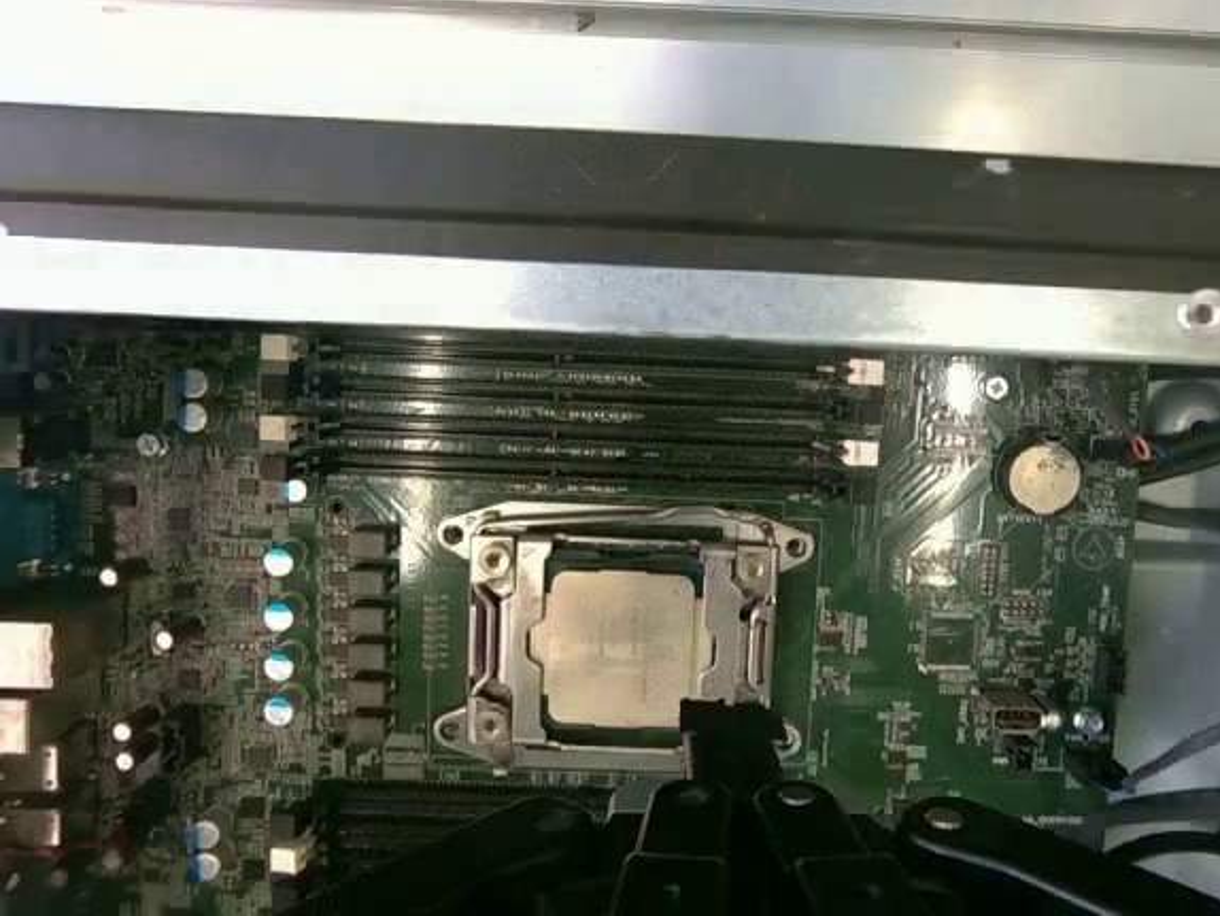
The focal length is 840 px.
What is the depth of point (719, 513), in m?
0.23
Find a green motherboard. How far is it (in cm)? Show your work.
Position in the image: (266, 485)
Endpoints: (117, 617), (1120, 653)
Apparent size = sqrt((1120 - 117)^2 + (653 - 617)^2) = 1004 px
Real size: about 28.3 cm
Distance from the camera = focal length * real size / apparent size = 840 * 28.3 / 1004 = 23.7 cm
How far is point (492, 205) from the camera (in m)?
0.08
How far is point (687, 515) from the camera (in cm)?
23.3
